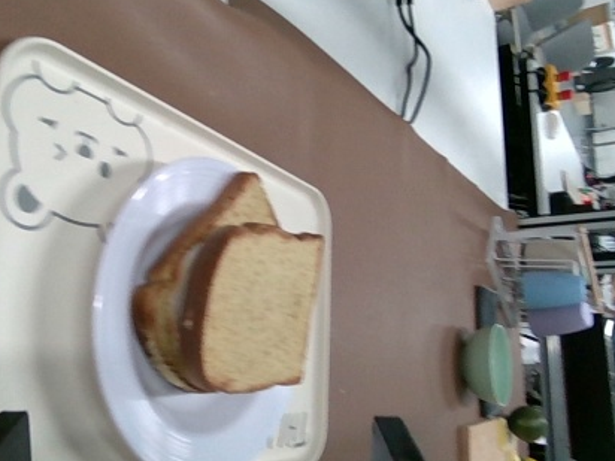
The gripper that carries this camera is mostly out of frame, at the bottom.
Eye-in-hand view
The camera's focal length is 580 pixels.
- Lining up with the slice at (253,282) — what's the left/right and up/down move for the gripper? (Unit: metres) Format: JSON Count right and up as positive.
- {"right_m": 0.019, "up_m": 0.011}
- Are the gripper fingertips closer than 0.11 m to the plate at (196,439)? Format: JSON
- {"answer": false}
- Under 0.42 m from my fingertips to the bread at (242,203)? Format: JSON
- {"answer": true}
- How much further along its pointing direction must the tool tip go to reach the level of the slice at (253,282)? (Unit: metres) Format: JSON
- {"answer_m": 0.203}
